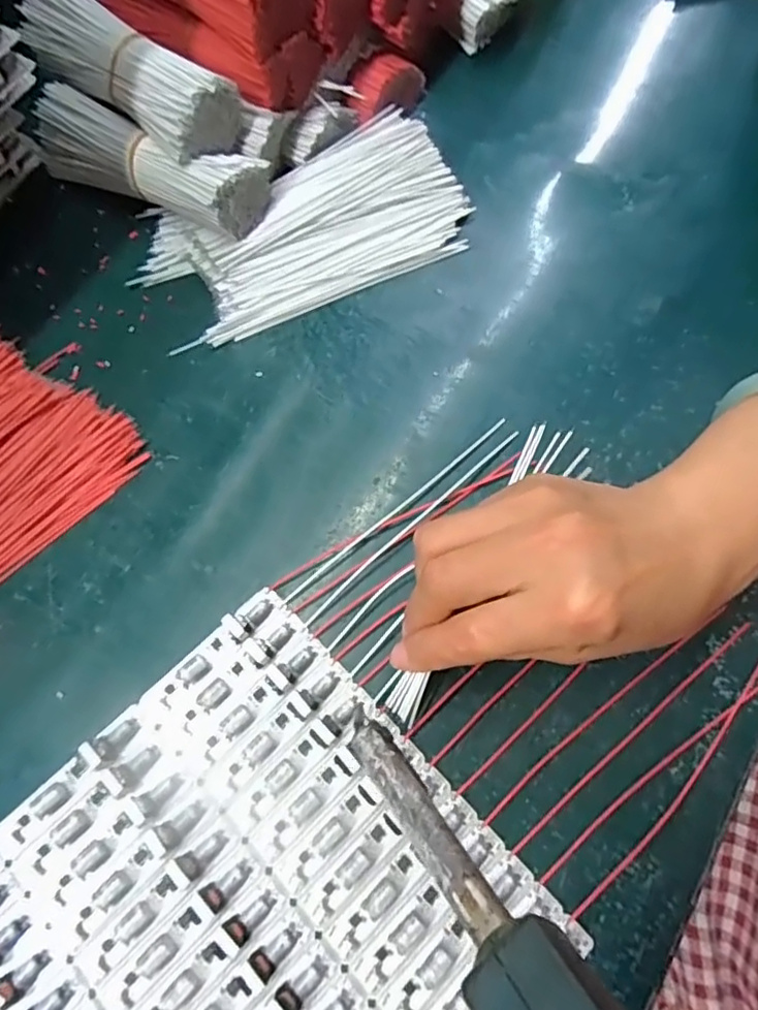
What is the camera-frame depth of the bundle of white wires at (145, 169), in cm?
35.1
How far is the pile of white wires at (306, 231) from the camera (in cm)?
35.5
